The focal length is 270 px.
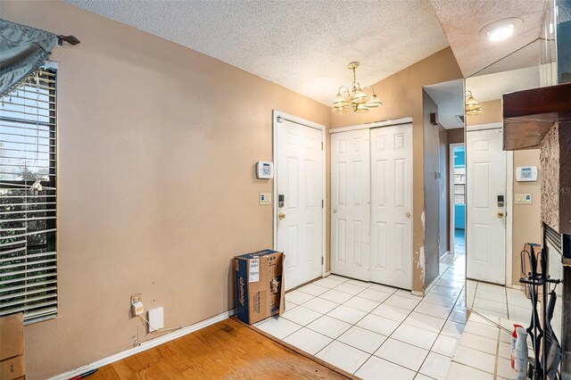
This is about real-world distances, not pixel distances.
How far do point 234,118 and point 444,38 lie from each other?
228cm

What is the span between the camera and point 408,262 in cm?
329

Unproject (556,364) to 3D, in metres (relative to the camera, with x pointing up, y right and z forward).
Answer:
(-0.77, 1.20, 1.20)

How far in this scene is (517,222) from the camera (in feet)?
6.77

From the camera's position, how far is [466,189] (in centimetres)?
253

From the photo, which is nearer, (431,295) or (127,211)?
(127,211)

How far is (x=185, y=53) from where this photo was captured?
2365 mm

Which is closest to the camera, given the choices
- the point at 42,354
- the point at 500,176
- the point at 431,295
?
the point at 42,354

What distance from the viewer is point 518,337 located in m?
1.64

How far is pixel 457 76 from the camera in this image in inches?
115

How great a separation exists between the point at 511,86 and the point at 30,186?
3427mm

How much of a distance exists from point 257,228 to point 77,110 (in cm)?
185

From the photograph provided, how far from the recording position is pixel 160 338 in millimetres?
2180

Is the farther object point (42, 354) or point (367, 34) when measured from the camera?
point (367, 34)

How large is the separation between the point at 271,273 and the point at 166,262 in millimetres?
986

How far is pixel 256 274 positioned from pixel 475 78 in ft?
8.77

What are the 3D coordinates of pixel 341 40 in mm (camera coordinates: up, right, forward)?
(1414, 528, 2576)

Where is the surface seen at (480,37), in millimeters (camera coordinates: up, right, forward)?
(1105, 1407, 1966)

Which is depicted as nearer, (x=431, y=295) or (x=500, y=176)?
(x=500, y=176)

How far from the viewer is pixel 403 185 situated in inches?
131

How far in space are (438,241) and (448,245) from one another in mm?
1520

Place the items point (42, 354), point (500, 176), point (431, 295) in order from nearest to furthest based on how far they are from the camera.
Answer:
1. point (42, 354)
2. point (500, 176)
3. point (431, 295)

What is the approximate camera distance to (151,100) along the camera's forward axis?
2.17 metres
